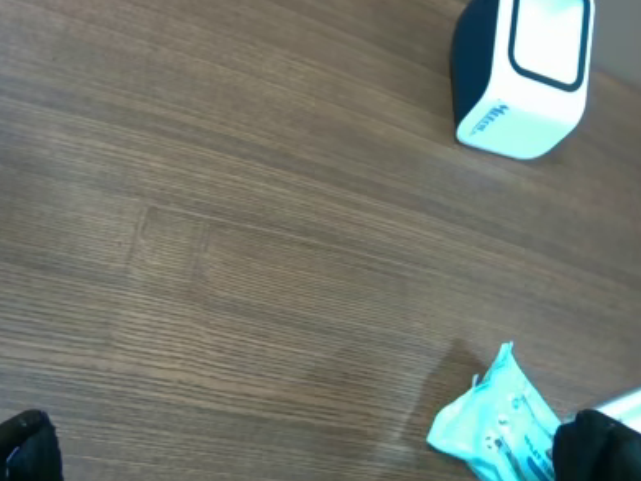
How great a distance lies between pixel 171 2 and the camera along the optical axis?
1.188ft

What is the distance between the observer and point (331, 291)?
0.330 meters

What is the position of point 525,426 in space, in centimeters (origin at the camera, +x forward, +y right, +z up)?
(31.4, 12.2, -11.0)

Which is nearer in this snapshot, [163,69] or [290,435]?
[290,435]

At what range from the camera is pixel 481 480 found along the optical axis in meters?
0.322

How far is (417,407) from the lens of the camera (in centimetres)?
32.4

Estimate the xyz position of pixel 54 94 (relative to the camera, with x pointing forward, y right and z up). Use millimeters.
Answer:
(306, -153, 84)

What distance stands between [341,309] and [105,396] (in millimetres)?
142

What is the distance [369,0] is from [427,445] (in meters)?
0.345

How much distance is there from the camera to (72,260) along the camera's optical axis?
27.7 cm

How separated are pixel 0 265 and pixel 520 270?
33.9cm

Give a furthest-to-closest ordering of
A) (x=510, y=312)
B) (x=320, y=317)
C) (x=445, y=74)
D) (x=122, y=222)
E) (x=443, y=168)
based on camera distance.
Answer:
(x=445, y=74), (x=443, y=168), (x=510, y=312), (x=320, y=317), (x=122, y=222)

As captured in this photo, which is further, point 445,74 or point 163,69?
point 445,74

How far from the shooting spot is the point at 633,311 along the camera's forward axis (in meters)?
0.434

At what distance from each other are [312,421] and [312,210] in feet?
0.426

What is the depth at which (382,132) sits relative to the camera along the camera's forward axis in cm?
39.5

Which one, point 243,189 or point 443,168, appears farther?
point 443,168

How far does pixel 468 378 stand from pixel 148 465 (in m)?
0.203

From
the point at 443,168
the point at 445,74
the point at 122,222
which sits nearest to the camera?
the point at 122,222

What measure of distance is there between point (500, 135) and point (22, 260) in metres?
0.338

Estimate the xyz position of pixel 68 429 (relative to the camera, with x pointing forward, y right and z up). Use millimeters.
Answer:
(248, -120, -89)

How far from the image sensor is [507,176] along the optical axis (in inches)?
16.99

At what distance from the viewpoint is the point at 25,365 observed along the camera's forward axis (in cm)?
25.0
